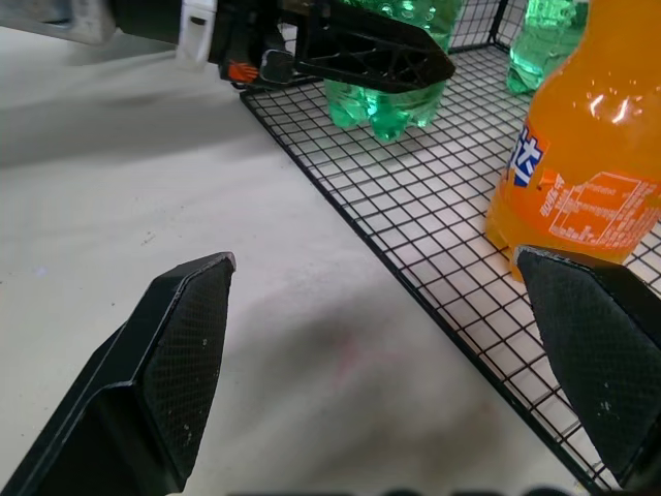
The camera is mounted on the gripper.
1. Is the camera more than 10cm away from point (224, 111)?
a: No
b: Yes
b: Yes
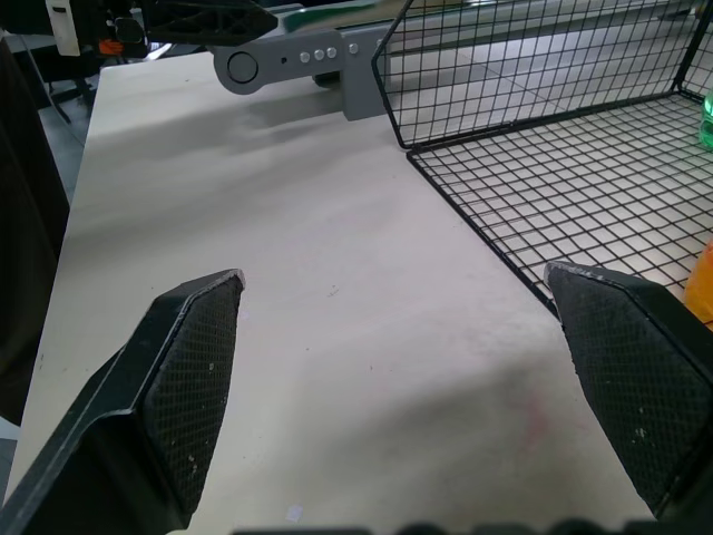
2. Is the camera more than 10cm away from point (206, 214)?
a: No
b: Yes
b: Yes
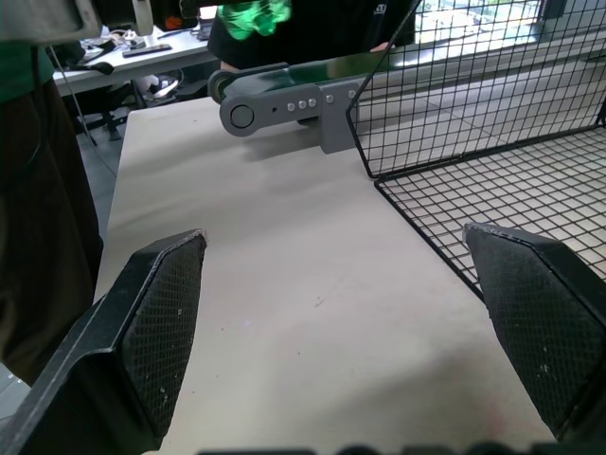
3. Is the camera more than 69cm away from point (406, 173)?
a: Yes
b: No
b: No
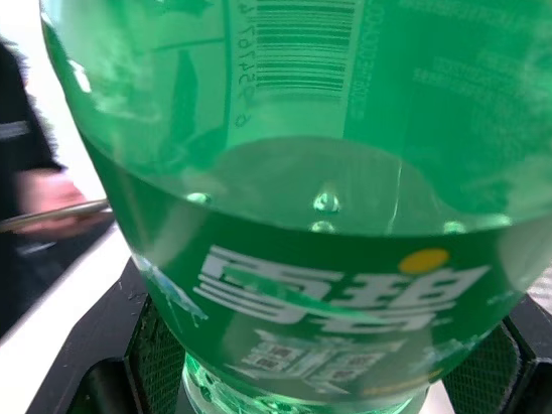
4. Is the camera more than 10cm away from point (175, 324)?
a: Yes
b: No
b: No
